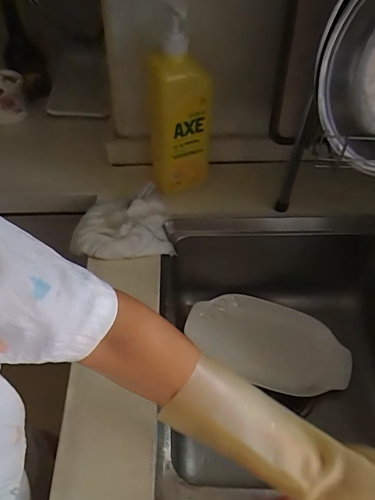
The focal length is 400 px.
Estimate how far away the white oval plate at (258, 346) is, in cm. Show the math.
Edges: (187, 318), (351, 373)
True size ≈ 34.2 cm
Apparent size = √((351 - 187)² + (373 - 318)²) = 173 px
Depth = focal length × true size / apparent size = 400 × 34.2 / 173 = 79.1 cm
